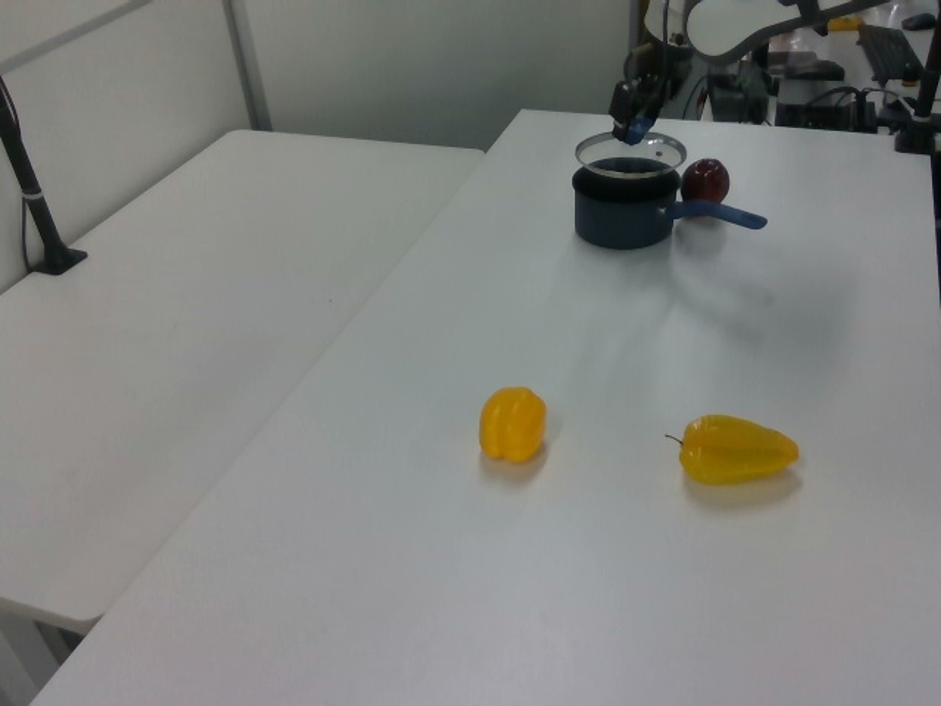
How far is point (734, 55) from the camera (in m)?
1.061
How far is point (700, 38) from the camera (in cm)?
106.2
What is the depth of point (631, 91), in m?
1.252
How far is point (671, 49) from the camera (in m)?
1.216
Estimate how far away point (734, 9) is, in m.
1.025
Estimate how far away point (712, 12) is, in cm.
103.8
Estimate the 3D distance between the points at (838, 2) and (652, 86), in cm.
34.0
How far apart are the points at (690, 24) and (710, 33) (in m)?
0.030
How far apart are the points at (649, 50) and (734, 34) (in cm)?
20.5
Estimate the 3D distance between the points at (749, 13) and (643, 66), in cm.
24.1
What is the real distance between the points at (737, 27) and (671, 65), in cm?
20.0
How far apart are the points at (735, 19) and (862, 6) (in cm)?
13.5
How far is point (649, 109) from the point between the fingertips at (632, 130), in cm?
3.9
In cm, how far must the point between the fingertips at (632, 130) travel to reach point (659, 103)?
5.4
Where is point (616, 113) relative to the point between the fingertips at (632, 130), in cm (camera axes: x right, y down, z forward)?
-3.6, -0.6, -7.0
